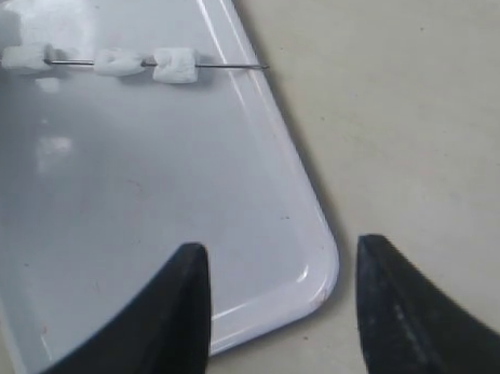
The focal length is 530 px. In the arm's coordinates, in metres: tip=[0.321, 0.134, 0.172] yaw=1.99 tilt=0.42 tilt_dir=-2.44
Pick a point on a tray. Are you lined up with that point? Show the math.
Tray: pixel (82, 174)
Spot straight below the gripper: (312, 209)
Gap right in the picture ≈ -0.140 m
Gap up in the picture ≈ 0.017 m
Picture right, in the arm's axes = (cos(yaw), sin(yaw)) = (cos(1.99), sin(1.99)) = (-0.407, 0.913)
Picture up, in the arm's axes = (-sin(yaw), cos(yaw)) = (-0.913, -0.407)
Move = gap right * picture right + gap up * picture up = -0.140 * (-0.407, 0.913) + 0.017 * (-0.913, -0.407) = (0.041, -0.135) m
New position = tip + move = (0.321, 0.134) + (0.041, -0.135) = (0.362, -0.001) m
Length of the move = sqrt(0.041^2 + (-0.135)^2) = 0.141 m
Lined up (within 0.02 m)? 0.141 >= 0.02, so no
